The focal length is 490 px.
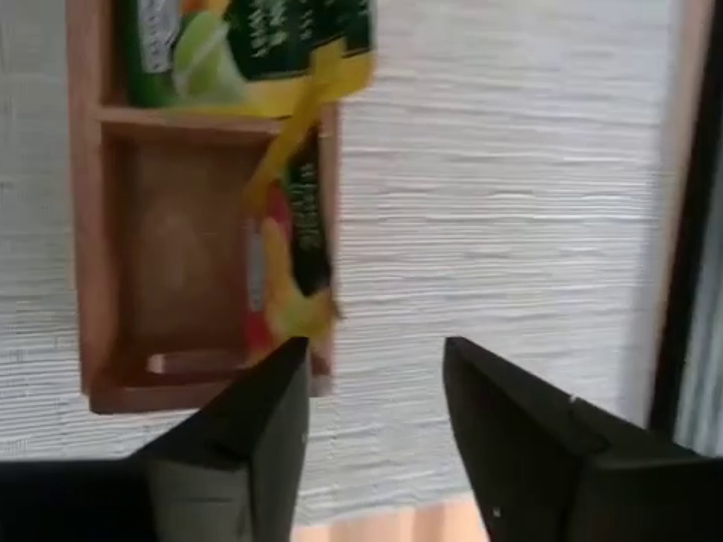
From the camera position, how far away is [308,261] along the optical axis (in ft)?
0.44

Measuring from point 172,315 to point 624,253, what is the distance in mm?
228

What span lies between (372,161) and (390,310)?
0.07 meters

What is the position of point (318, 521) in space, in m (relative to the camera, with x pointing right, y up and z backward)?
(-0.020, -0.116, -0.224)

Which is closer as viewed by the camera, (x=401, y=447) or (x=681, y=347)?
(x=401, y=447)

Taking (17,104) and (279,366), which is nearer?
(279,366)

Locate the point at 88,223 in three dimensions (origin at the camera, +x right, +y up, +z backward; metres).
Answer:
(-0.079, 0.014, -0.136)

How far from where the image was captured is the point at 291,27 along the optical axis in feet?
0.46

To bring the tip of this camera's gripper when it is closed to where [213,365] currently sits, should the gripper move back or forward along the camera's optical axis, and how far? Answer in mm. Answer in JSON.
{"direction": "forward", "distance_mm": 43}

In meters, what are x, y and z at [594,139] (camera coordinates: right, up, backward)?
(0.116, 0.066, -0.250)

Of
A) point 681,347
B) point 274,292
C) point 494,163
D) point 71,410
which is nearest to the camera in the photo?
point 274,292

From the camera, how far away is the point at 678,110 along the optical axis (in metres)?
0.27

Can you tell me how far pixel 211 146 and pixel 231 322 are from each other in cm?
6.8

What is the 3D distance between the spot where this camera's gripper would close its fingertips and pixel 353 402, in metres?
0.12

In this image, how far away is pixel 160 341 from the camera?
0.18 meters

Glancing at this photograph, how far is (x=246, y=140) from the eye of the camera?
0.17 meters

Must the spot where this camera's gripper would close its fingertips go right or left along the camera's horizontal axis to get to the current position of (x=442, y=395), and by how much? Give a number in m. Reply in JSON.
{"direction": "right", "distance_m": 0.033}

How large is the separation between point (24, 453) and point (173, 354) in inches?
3.09

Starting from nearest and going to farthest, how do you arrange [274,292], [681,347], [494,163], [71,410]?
1. [274,292]
2. [71,410]
3. [494,163]
4. [681,347]

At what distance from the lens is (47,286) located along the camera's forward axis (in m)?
0.17

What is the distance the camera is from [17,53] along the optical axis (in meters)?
0.16

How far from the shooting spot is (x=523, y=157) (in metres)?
0.24

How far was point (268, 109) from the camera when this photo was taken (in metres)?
0.15

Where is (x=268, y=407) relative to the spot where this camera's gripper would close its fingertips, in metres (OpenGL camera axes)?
(-0.019, -0.001, 0.039)

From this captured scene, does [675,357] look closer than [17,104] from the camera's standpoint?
No

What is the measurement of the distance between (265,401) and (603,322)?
240 mm

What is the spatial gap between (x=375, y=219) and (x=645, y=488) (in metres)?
0.17
